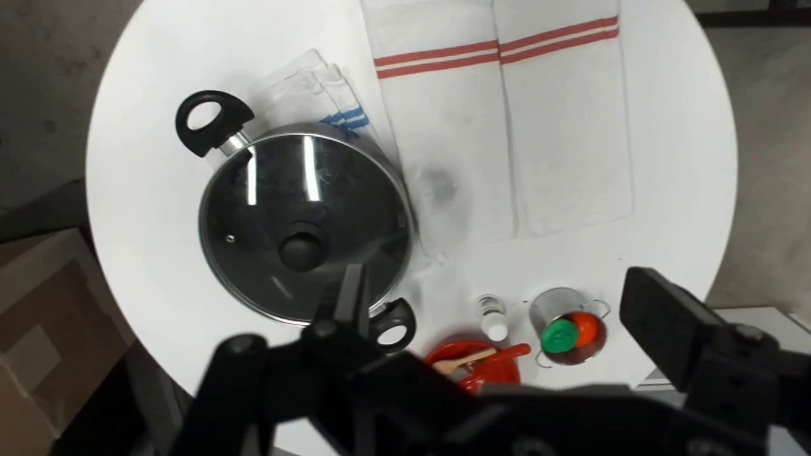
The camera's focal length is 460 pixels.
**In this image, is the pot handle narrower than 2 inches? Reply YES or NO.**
NO

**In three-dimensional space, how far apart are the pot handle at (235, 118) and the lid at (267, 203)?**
about 3.8 inches

